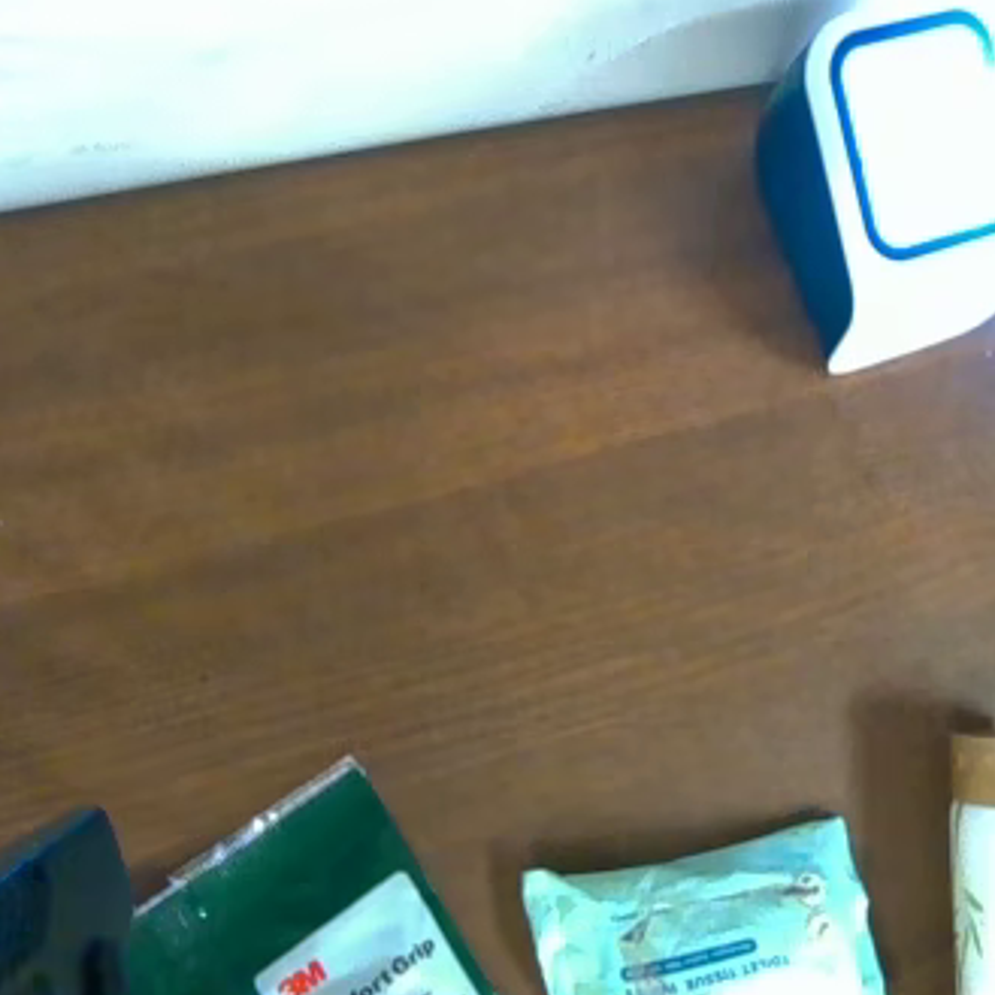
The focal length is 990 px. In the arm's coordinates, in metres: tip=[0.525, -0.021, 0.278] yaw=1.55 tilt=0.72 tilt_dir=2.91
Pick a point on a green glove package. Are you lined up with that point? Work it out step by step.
Green glove package: pixel (294, 957)
Going straight down, the gripper lands at: (474, 776)
Offset right in the image ≈ -0.059 m
Offset up in the image ≈ -0.060 m
Image right, in the arm's axes = (cos(yaw), sin(yaw)) = (cos(1.55), sin(1.55)) = (0.021, 1.000)
Image up, in the arm's axes = (-sin(yaw), cos(yaw)) = (-1.000, 0.021)
Move = offset right · image right + offset up · image up = -0.059 · (0.021, 1.000) + (-0.060) · (-1.000, 0.021) = (0.059, -0.060) m
Target = tip + move = (0.525, -0.021) + (0.059, -0.060) = (0.584, -0.081) m
Length of the move = √(0.059² + (-0.060)²) = 0.084 m
Lined up (within 0.02 m)? 0.084 ≥ 0.02, so no
